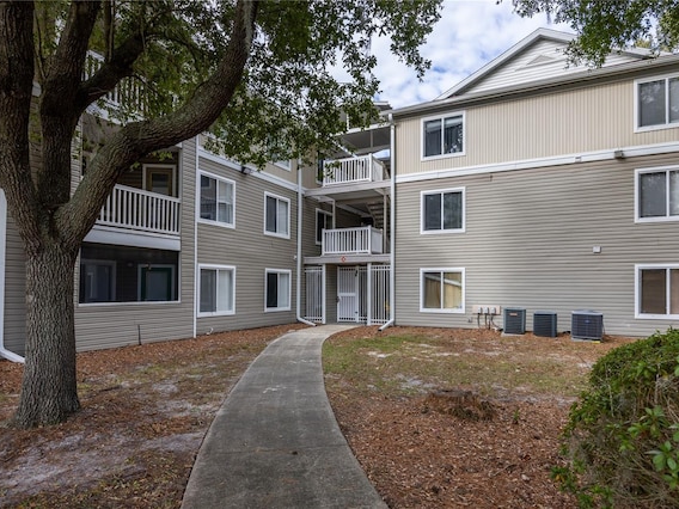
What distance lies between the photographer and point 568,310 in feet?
41.4

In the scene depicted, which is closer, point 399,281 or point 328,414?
point 328,414

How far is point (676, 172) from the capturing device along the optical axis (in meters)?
11.5

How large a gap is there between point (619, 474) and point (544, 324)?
1107 cm

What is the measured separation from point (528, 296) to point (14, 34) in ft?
42.9

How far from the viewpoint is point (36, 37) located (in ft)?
24.3

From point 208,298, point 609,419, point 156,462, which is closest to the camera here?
point 609,419

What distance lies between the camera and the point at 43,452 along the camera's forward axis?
4.11m

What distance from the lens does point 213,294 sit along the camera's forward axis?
13662mm

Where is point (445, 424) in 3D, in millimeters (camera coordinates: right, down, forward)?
(1147, 1846, 4718)

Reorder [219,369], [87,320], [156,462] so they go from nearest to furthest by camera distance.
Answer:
[156,462]
[219,369]
[87,320]

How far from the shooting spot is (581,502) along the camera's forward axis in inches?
93.5

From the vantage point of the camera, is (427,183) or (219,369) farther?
(427,183)

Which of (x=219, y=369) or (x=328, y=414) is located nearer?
(x=328, y=414)

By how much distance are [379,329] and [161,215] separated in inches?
297

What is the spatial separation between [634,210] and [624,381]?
11.7m

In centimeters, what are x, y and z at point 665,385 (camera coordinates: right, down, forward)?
(164, 66, 217)

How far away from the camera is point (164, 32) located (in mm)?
6690

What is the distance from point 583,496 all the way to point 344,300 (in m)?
15.5

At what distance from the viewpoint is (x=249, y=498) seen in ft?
10.4

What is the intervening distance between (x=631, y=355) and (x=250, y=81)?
24.0 feet

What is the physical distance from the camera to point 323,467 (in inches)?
146

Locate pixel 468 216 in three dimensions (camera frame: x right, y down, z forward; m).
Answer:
(4.22, -1.24, 14.28)
